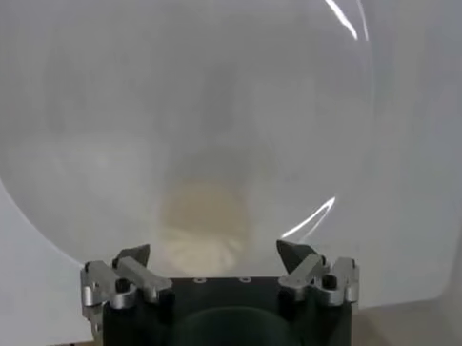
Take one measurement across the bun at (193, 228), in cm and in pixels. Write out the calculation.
Physical size ≈ 8.3 cm
Endpoints: (163, 228), (249, 228)
Apparent size = 249 - 163 = 86 px
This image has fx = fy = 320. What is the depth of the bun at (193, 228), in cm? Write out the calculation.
Distance from the camera = focal length × physical size / apparent size = 320 × 8.3 / 86 = 30.9 cm
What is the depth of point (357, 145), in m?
0.313
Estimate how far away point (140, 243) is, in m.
0.280
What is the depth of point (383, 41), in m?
0.296
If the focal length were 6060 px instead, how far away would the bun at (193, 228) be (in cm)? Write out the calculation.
Distance from the camera = focal length × physical size / apparent size = 6060 × 8.3 / 86 = 584.9 cm
